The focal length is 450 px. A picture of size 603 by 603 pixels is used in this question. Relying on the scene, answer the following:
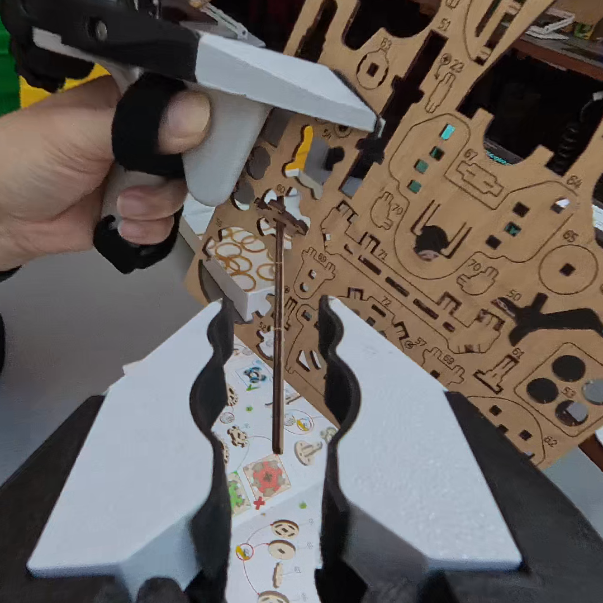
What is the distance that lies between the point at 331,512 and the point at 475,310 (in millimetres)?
106

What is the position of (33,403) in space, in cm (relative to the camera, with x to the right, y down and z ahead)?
(-19.0, 7.5, 30.5)

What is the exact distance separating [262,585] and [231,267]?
17.7 cm

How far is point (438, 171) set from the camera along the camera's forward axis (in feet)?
0.512

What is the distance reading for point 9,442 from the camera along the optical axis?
0.280 metres

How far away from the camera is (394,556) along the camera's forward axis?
0.063m

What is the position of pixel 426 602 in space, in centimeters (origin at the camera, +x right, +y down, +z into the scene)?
(1.8, 4.4, 6.2)

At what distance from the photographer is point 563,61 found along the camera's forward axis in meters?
1.582

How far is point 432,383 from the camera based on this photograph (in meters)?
0.097

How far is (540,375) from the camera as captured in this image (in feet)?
0.496

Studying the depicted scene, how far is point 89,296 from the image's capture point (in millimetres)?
395

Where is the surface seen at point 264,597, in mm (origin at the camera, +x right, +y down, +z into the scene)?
(-21, 164, 231)

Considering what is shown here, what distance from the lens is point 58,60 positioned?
0.225 m

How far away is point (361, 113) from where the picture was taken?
0.159m
